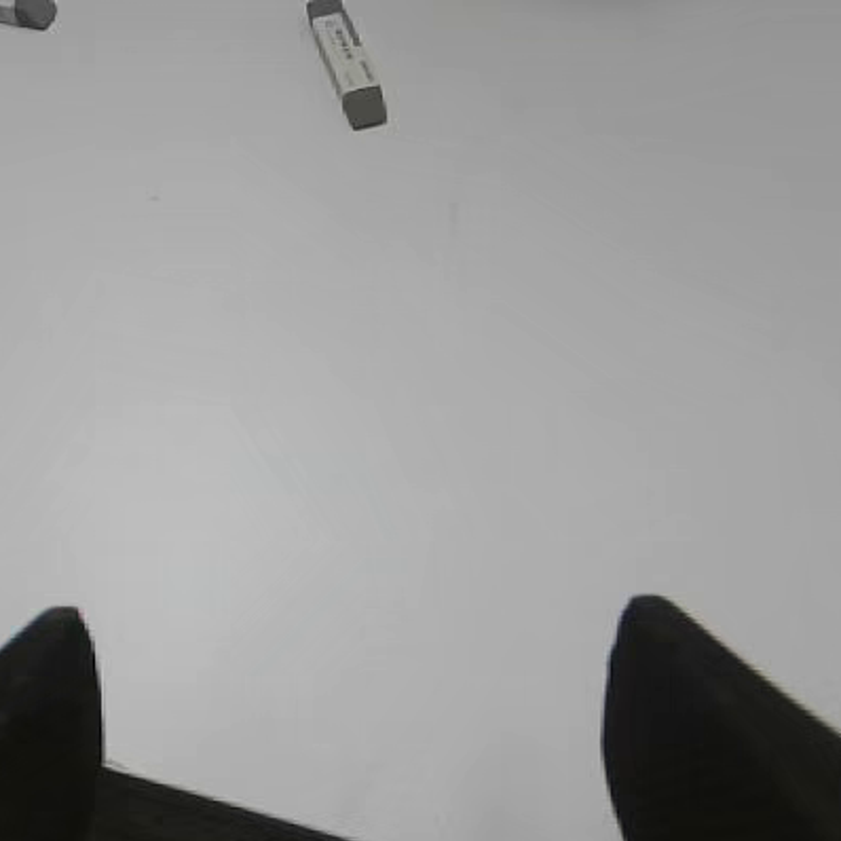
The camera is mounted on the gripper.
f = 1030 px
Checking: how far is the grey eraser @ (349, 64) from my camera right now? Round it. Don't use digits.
forty-two centimetres
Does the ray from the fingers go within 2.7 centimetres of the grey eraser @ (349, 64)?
no
